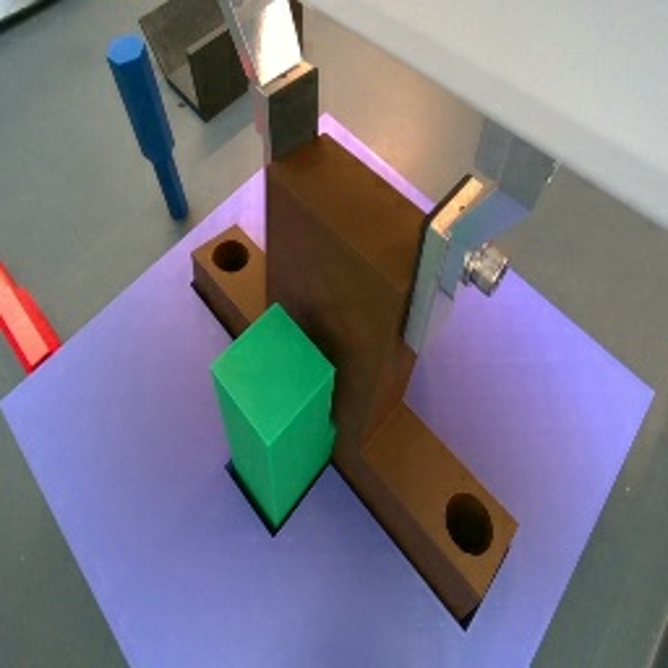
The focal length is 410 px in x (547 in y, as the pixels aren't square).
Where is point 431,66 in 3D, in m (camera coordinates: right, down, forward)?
(0.019, -0.036, 0.073)

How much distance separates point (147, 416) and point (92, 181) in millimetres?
212

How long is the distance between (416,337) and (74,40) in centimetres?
45.5

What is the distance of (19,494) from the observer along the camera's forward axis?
235 mm

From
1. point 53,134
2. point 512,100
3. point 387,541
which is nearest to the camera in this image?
point 512,100

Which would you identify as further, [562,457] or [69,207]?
[69,207]

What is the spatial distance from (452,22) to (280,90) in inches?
3.29

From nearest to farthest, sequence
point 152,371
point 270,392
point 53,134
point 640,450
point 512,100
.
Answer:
1. point 512,100
2. point 270,392
3. point 152,371
4. point 640,450
5. point 53,134

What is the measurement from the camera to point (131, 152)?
13.59 inches

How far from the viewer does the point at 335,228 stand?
0.443 ft

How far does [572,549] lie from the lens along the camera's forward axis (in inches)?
6.83

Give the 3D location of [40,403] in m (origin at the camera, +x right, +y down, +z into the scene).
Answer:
(-0.140, 0.024, 0.198)

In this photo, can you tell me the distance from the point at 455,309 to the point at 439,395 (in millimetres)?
40

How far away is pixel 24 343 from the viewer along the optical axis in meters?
0.25

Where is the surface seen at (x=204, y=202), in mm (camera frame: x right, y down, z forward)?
(-96, -80, 323)

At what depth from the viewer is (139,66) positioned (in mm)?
233

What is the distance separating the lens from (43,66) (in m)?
0.39

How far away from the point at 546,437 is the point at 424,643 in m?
0.09

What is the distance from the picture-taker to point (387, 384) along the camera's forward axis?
0.16 metres

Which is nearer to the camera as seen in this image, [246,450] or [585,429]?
[246,450]

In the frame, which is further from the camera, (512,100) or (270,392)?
(270,392)

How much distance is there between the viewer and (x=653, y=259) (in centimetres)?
30.0

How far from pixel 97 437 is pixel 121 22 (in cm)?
37.8
